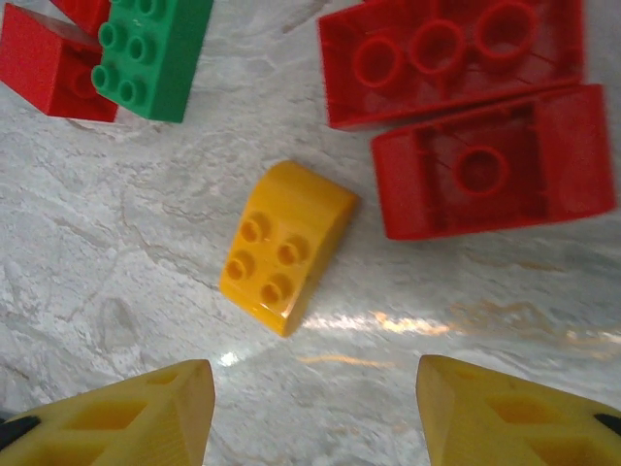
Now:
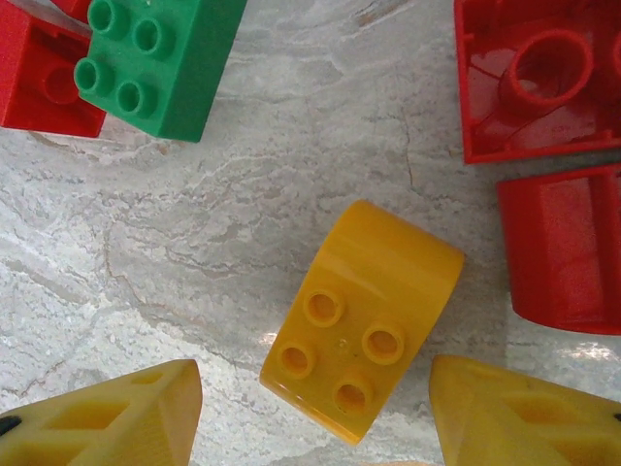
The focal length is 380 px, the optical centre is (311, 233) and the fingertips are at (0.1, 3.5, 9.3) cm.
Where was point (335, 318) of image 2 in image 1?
[259, 239]
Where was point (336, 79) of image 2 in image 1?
[270, 72]
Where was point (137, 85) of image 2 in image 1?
[131, 83]
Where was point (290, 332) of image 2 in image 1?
[233, 252]
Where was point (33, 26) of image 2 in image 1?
[64, 45]
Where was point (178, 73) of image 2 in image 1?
[159, 73]
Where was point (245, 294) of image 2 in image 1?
[216, 235]
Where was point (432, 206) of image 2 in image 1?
[336, 162]
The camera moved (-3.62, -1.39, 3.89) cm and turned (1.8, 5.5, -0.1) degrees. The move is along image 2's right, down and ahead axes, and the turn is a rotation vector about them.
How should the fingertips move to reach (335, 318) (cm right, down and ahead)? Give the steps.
Same point in image 1: (259, 239)
Lens distortion: small
Corrected for the turn = (259, 239) rotated by (-1.8, -5.5, 0.1) degrees = (221, 251)
Disparity in x = 221 - 335 = -114 px
Pixels from centre = 221 - 311 = -90 px
Depth = (focal length · move right - pixels from centre · move ahead) / disparity = (380 · (-3.62) - (-90) · 3.89) / (-114) = (-1375.6 - (-350.1)) / (-114) = -1025.5 / (-114) = 9.0 cm
Right of the camera = (x - centre x) · depth / focal length = (335 - 311) · 9.0 / 380 = 0.6 cm
Down from the camera = (y - centre y) · depth / focal length = (318 - 233) · 9.0 / 380 = 2.0 cm
Offset = (right, down, depth) - fingertips = (0.6, 2.0, 9.0) - (0.1, 3.5, 9.3) = (0.5, -1.5, -0.3) cm
Is that point where the fingertips would close? maybe
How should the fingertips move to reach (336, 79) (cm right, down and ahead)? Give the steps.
Same point in image 1: (270, 72)
Lens distortion: small
Corrected for the turn = (270, 72) rotated by (-1.8, -5.5, 0.1) degrees = (234, 84)
Disparity in x = 234 - 336 = -102 px
Pixels from centre = 234 - 311 = -77 px
Depth = (focal length · move right - pixels from centre · move ahead) / disparity = (380 · (-3.62) - (-77) · 3.89) / (-102) = (-1375.6 - (-299.53)) / (-102) = -1076.07 / (-102) = 10.5 cm
Right of the camera = (x - centre x) · depth / focal length = (336 - 311) · 10.5 / 380 = 0.7 cm
Down from the camera = (y - centre y) · depth / focal length = (79 - 233) · 10.5 / 380 = -4.3 cm
Offset = (right, down, depth) - fingertips = (0.7, -4.3, 10.5) - (0.1, 3.5, 9.3) = (0.6, -7.8, 1.2) cm
Is that point where the fingertips would close? no
